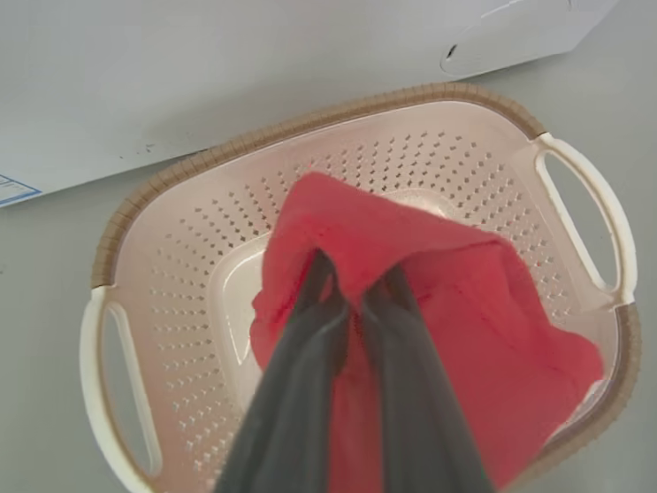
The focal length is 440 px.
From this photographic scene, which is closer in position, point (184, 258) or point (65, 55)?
point (65, 55)

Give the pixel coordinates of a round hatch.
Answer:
(509,26)

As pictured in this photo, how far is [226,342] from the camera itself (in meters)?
0.382

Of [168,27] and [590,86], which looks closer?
[168,27]

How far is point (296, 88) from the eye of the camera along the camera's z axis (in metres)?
0.342

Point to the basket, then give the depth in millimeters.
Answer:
(332, 119), 282 millimeters

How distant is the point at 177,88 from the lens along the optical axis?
1.000ft

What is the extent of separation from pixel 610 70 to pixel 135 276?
49.9 cm

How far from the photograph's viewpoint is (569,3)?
0.311 metres

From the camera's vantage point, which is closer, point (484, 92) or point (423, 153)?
point (484, 92)

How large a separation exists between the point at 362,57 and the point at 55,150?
0.818 ft

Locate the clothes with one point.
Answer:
(455, 292)

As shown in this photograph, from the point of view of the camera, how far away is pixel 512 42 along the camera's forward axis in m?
0.349

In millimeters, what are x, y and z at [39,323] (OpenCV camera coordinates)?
(-267, 71, 426)

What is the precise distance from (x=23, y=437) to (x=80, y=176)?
237mm

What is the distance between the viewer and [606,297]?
26.6 centimetres

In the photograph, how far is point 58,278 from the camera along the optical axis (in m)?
0.432

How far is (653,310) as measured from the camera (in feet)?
1.283

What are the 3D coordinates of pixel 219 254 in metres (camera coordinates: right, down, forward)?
(-0.092, 0.006, 0.382)

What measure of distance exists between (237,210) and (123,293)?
0.110 meters
